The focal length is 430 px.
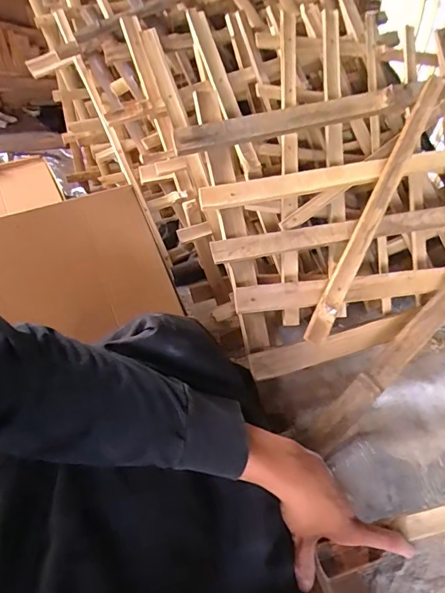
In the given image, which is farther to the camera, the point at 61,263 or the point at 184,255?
the point at 184,255

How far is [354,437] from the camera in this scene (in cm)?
59.9

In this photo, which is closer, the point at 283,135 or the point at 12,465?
the point at 12,465

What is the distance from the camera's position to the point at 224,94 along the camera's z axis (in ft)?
2.41

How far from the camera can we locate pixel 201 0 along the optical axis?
854 millimetres

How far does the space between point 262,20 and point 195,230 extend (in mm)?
462

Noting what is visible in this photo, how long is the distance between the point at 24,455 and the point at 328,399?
0.42 meters

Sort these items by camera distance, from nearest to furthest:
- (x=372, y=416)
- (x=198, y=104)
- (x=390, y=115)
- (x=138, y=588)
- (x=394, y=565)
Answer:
1. (x=138, y=588)
2. (x=394, y=565)
3. (x=372, y=416)
4. (x=198, y=104)
5. (x=390, y=115)

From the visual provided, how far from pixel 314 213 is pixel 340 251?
0.07 metres

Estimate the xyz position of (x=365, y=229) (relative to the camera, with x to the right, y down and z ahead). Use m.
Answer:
(0.218, -0.102, 0.665)

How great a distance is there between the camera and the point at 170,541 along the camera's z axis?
1.276 feet

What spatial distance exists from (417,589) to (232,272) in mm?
458

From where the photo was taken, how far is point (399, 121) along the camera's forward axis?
77.3 centimetres

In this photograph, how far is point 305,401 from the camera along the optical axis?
2.069 ft

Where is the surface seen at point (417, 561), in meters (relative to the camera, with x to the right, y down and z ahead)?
(0.236, 0.320, 0.501)

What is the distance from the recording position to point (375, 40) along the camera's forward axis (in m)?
0.77

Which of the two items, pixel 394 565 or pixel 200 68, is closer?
pixel 394 565

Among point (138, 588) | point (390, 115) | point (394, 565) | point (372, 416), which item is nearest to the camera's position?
point (138, 588)

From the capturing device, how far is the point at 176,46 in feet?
2.54

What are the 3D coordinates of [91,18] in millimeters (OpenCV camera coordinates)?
(-228, -483, 783)

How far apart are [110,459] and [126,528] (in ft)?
0.21

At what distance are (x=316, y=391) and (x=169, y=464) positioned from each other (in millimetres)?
322

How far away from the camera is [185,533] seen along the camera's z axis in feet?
1.29
